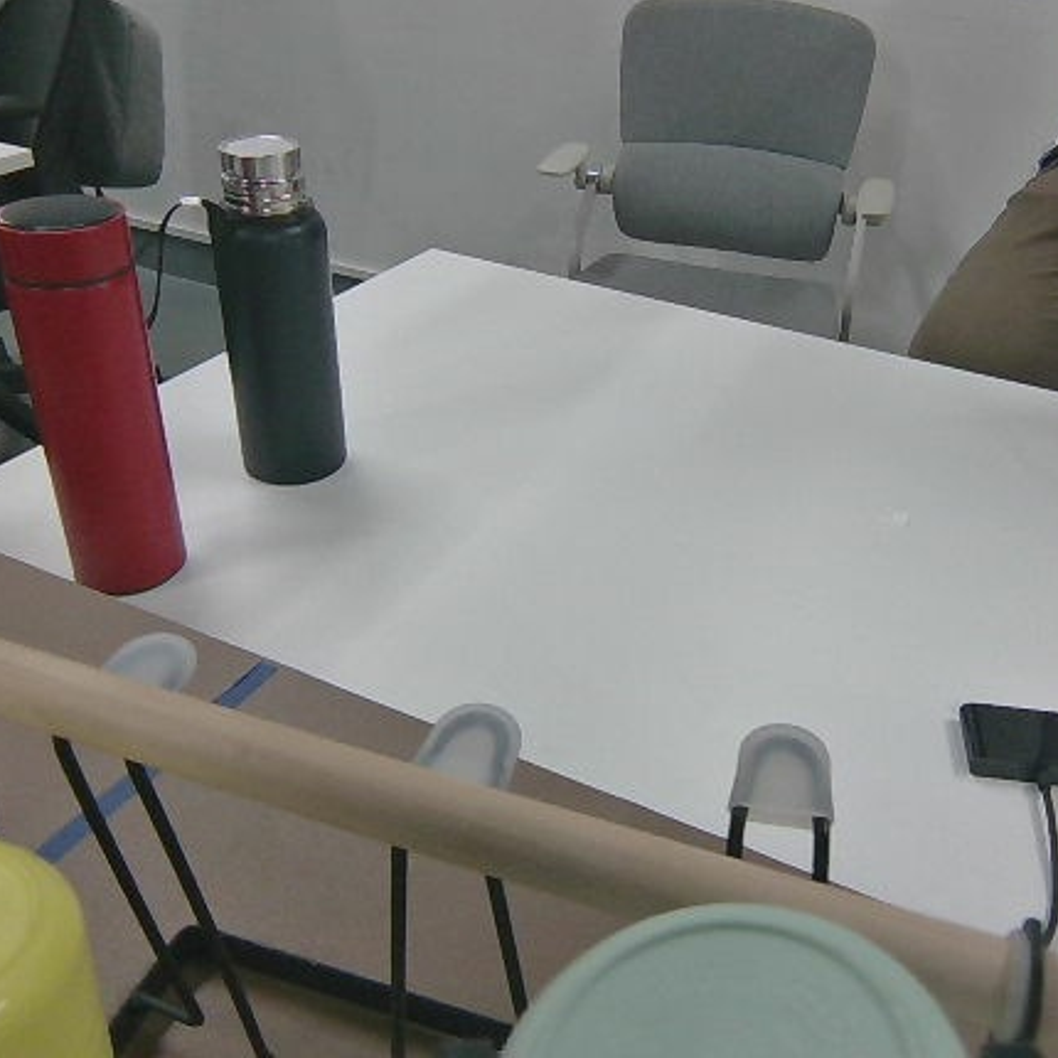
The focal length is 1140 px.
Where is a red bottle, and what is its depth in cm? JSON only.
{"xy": [67, 257], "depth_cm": 57.2}
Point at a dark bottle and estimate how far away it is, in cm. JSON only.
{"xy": [269, 232], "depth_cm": 70.3}
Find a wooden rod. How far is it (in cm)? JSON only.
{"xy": [623, 872], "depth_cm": 18.7}
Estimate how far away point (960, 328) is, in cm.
109.8
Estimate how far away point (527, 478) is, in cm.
82.1
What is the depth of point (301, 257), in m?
0.718
